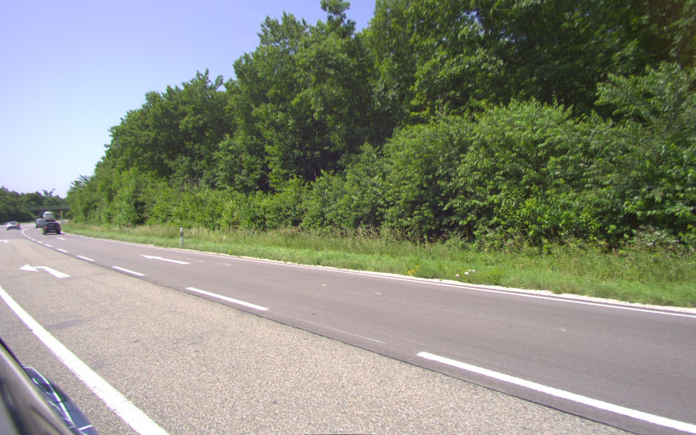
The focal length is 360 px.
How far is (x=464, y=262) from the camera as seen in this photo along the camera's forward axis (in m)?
9.62

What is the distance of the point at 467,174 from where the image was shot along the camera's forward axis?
39.9 feet

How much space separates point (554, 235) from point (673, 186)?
291 cm

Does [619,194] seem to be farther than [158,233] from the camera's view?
No

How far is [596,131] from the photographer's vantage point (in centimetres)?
1042

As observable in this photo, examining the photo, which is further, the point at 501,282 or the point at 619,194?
the point at 619,194

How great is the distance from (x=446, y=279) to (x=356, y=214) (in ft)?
26.3

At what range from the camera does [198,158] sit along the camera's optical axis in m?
52.3

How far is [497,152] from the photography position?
41.3ft

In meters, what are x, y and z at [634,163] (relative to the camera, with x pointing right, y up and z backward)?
(8.15, 1.43, -10.08)

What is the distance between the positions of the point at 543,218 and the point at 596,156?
2.71 metres

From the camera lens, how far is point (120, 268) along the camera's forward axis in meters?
11.9

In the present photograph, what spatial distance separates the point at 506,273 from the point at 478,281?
979 millimetres

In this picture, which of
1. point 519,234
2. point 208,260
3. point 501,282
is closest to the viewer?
point 501,282

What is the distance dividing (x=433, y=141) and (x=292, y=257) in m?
6.67

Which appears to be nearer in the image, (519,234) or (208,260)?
(519,234)

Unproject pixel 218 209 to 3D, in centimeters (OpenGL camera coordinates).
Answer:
(-905, 49, -2634)

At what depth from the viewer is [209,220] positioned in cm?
2725

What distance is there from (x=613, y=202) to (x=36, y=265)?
747 inches

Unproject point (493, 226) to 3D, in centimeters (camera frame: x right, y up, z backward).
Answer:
(513, -35, -1232)

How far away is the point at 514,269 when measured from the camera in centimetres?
952

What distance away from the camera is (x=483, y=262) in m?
10.2

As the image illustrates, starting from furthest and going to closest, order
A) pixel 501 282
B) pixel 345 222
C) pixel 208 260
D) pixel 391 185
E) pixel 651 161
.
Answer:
pixel 345 222
pixel 391 185
pixel 208 260
pixel 651 161
pixel 501 282
